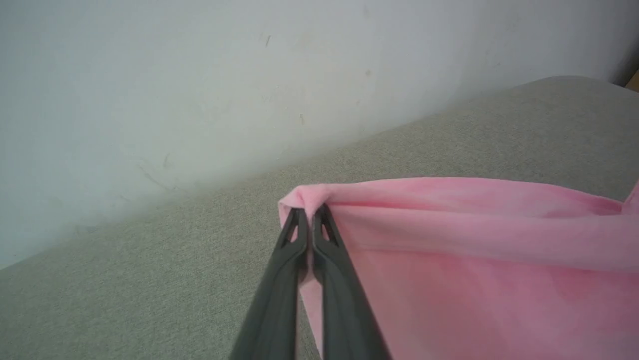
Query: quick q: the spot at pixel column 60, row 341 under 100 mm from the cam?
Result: no
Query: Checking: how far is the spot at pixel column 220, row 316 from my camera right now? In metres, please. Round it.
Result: ~0.20 m
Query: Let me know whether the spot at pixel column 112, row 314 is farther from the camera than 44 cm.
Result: no
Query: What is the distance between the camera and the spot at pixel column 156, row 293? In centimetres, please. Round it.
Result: ~23 cm
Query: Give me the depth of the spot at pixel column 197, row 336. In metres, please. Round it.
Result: ~0.19 m
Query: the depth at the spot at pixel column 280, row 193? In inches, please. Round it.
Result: ~12 in
